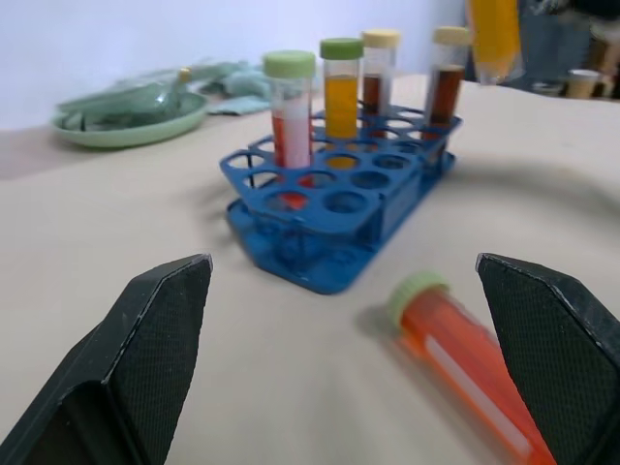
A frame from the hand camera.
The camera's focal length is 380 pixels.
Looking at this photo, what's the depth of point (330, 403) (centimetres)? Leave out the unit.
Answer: 17
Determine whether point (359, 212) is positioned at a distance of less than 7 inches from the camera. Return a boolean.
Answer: false
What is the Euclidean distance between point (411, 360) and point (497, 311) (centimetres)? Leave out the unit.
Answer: 10
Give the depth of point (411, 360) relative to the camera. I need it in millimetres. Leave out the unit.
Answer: 185
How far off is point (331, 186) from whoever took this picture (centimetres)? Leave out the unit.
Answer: 25
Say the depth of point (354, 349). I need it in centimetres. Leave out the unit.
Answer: 19
